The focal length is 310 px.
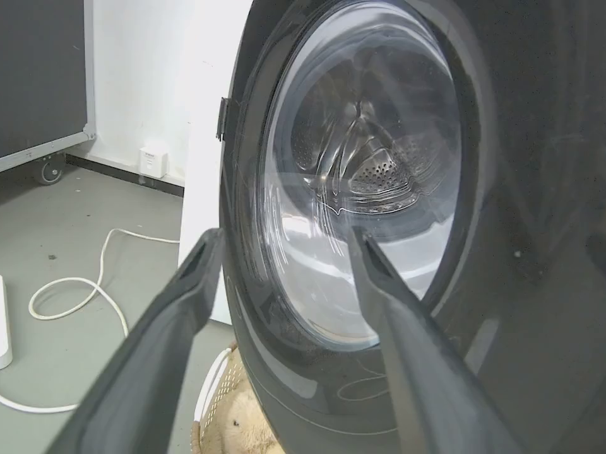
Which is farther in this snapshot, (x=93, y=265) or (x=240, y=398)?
(x=93, y=265)

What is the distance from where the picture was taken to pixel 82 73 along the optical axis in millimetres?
972

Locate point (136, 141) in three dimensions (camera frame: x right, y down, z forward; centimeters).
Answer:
(-61.8, -31.7, 111.1)

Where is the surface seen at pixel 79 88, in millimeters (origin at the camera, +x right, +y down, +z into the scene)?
(-752, -466, 980)

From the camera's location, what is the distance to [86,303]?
26.09 inches

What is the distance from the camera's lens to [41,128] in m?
0.88

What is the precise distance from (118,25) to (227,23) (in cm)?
81.0

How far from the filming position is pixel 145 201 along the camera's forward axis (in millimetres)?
1089

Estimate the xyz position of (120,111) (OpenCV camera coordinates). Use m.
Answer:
(-0.658, -0.417, 1.068)

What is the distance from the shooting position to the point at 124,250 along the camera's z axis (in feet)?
2.75

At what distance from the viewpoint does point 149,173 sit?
114.0cm

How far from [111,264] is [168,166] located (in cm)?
48.4

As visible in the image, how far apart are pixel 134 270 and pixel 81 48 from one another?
76.1 centimetres

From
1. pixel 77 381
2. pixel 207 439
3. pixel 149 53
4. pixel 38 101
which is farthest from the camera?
pixel 149 53

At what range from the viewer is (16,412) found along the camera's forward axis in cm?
45.7

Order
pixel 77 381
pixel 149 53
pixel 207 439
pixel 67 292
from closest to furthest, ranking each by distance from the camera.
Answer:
1. pixel 207 439
2. pixel 77 381
3. pixel 67 292
4. pixel 149 53

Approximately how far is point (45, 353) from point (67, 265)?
10.47 inches

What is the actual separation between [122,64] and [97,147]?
0.34 metres

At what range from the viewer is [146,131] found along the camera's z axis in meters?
1.09

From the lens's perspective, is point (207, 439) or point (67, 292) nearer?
point (207, 439)

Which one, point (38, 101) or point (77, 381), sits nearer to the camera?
point (77, 381)

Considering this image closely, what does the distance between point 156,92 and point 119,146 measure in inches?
10.69

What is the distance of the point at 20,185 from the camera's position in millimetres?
991
